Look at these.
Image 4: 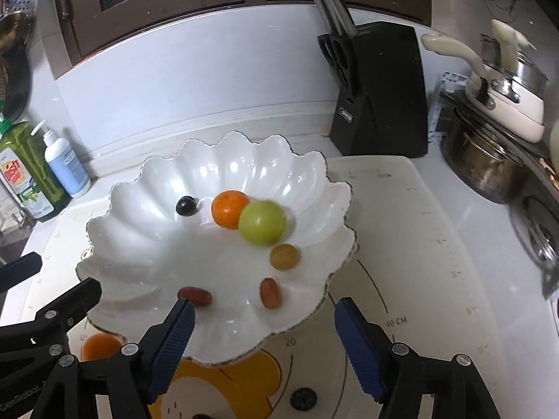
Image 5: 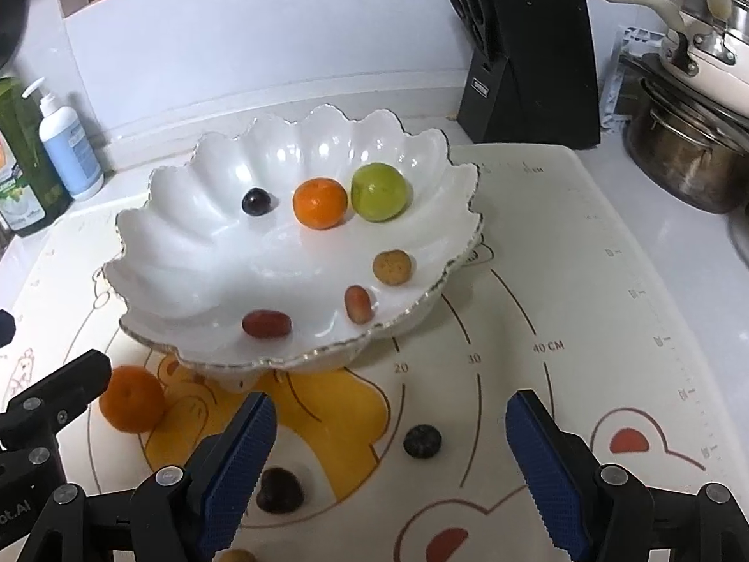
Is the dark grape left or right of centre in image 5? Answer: left
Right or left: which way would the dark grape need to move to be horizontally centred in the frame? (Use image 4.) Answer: right
